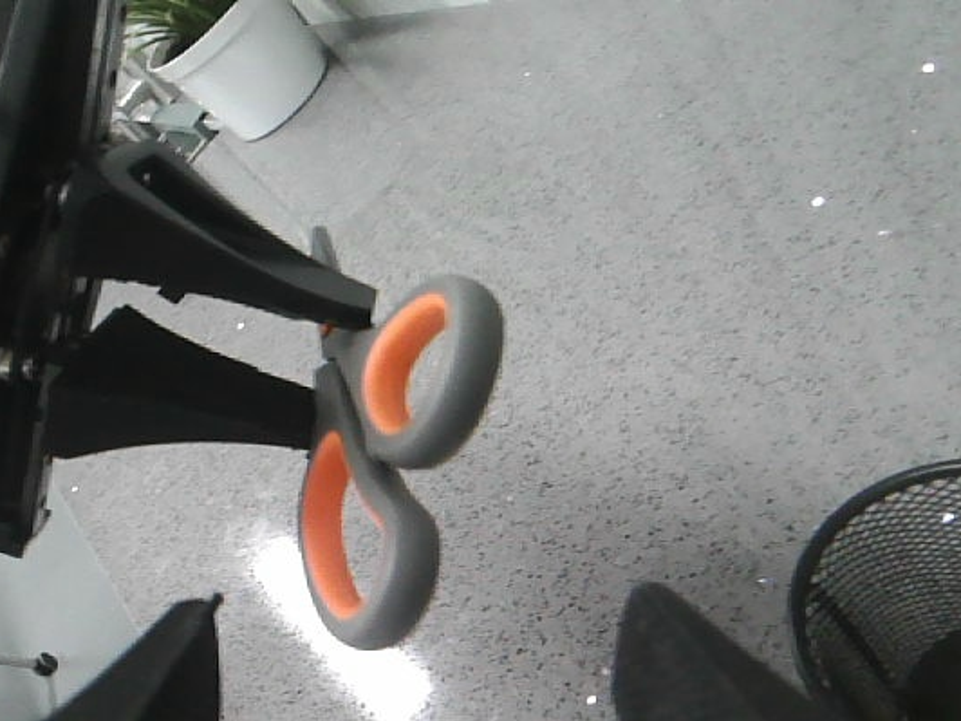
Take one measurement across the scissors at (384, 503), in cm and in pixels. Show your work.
True size ≈ 6.8 cm
Opposite edges: (361, 648), (421, 286)
Size in pixels = √((421 - 361)² + (648 - 286)²) = 367 px
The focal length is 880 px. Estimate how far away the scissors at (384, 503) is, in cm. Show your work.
Depth = focal length × true size / size in pixels = 880 × 6.8 / 367 = 16.3 cm
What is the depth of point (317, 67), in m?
1.04
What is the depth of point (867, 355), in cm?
38.7
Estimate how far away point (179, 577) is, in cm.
61.3
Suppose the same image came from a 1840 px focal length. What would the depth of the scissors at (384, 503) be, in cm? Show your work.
Depth = focal length × true size / size in pixels = 1840 × 6.8 / 367 = 34.1 cm
